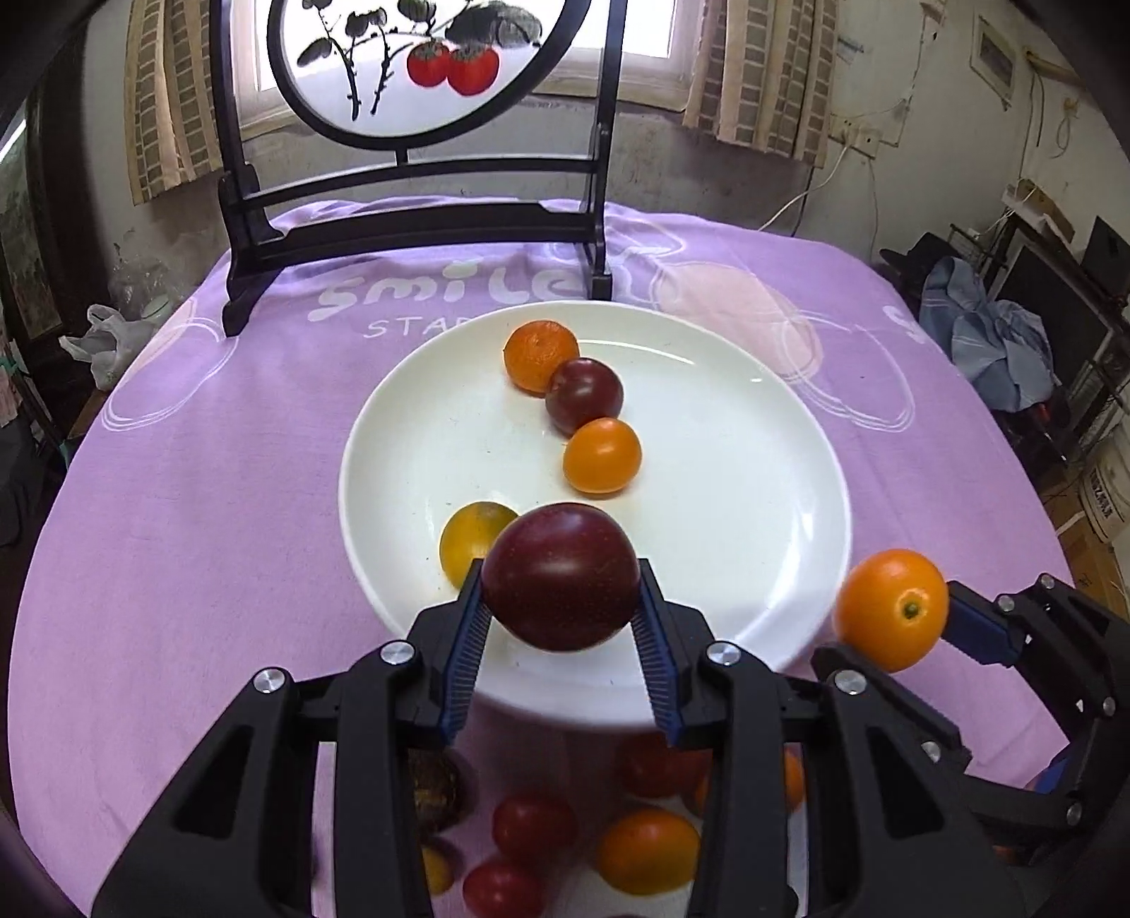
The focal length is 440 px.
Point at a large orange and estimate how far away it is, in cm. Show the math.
Position in the image: (539, 345)
Edges: (512, 380), (563, 325)
Apparent size = √((563 - 512)² + (380 - 325)²) = 75 px
Real size ≈ 4.4 cm
Depth = focal length × real size / apparent size = 440 × 4.4 / 75 = 25.8 cm
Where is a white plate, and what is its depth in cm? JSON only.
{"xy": [735, 505], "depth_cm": 21.9}
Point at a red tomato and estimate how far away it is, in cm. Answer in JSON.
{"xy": [531, 827], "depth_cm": 11.0}
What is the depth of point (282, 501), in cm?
20.3
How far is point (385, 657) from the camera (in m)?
0.075
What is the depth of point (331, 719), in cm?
6.5
